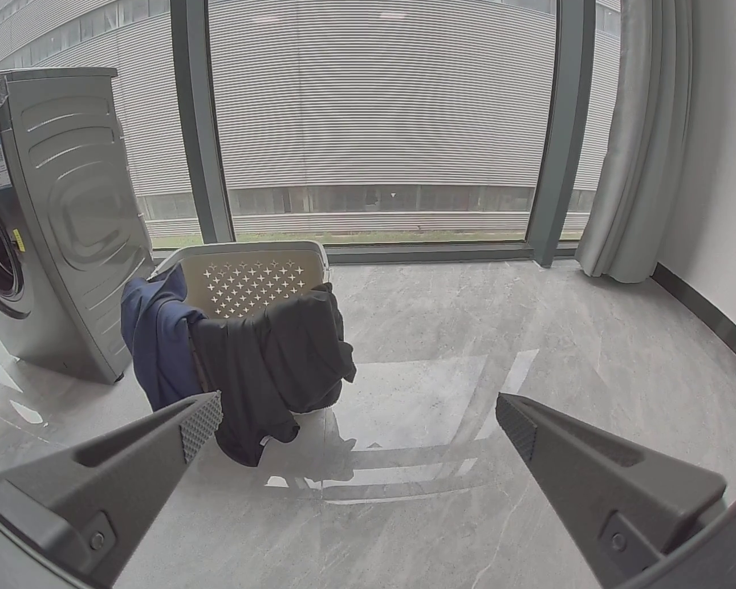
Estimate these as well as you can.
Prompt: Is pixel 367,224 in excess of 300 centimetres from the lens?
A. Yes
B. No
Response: B

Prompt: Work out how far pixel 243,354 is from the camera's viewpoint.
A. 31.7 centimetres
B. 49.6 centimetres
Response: B

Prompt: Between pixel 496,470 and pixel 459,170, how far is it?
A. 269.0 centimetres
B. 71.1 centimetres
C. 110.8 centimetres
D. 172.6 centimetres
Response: C

